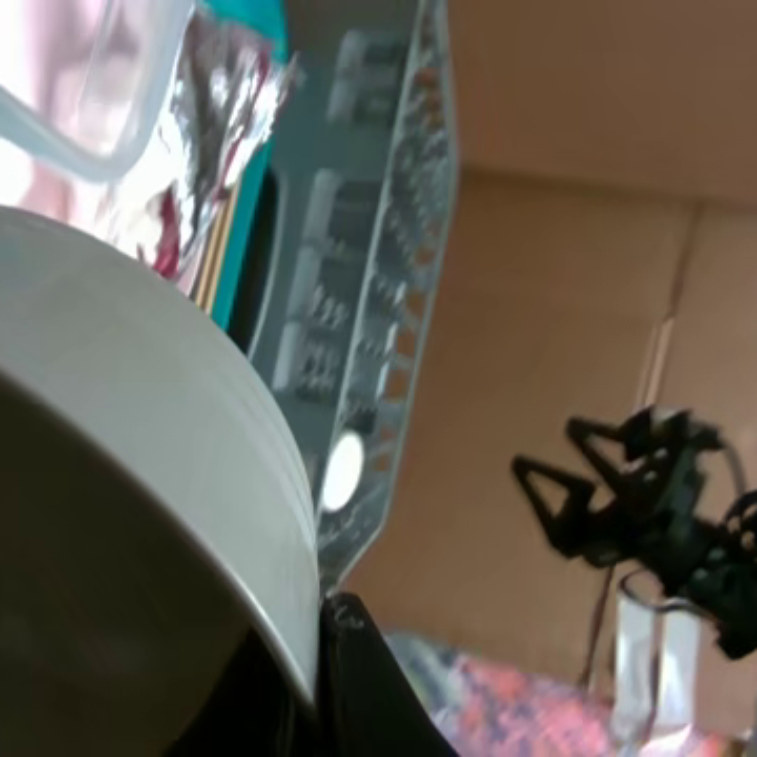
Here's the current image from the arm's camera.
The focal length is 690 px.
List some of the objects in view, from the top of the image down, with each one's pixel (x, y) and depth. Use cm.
- silver foil wrapper: [228, 91]; 28.7 cm
- gray plastic crate: [364, 158]; 45.7 cm
- colorful patterned cloth: [484, 709]; 106.6 cm

